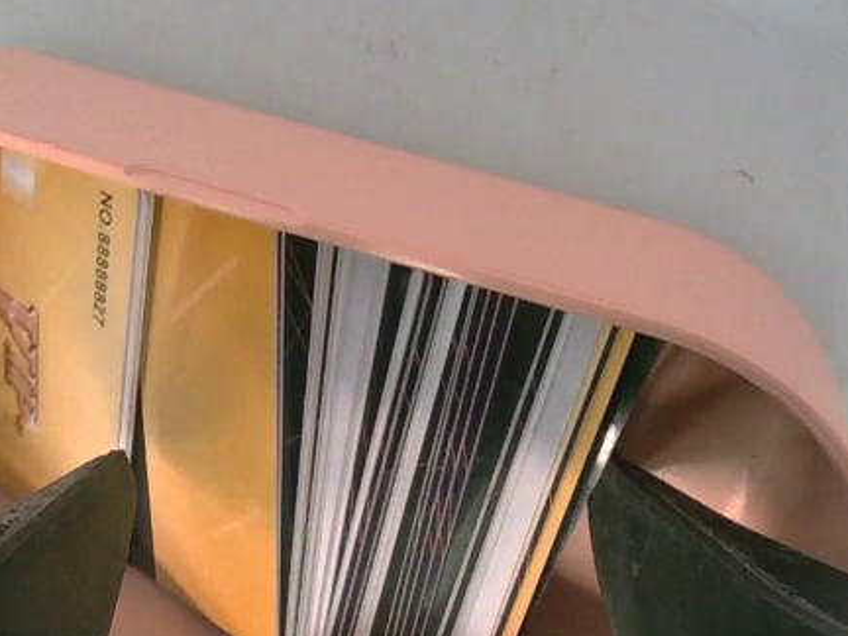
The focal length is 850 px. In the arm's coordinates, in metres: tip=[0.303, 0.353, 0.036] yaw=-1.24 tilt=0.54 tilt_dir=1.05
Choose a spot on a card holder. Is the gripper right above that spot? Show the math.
Card holder: pixel (737, 430)
Spot straight below the gripper: (357, 473)
Gap right in the image ≈ 0.061 m
Gap up in the image ≈ 0.011 m
Image right, in the arm's axes = (cos(yaw), sin(yaw)) = (cos(-1.24), sin(-1.24)) = (0.325, -0.946)
Image up, in the arm's axes = (-sin(yaw), cos(yaw)) = (0.946, 0.325)
Move = gap right × image right + gap up × image up = 0.061 × (0.325, -0.946) + 0.011 × (0.946, 0.325) = (0.030, -0.054) m
New position = tip + move = (0.303, 0.353) + (0.030, -0.054) = (0.333, 0.299) m
Length of the move = √(0.030² + (-0.054)²) = 0.062 m
Lined up (within 0.02 m)? 0.062 ≥ 0.02, so no
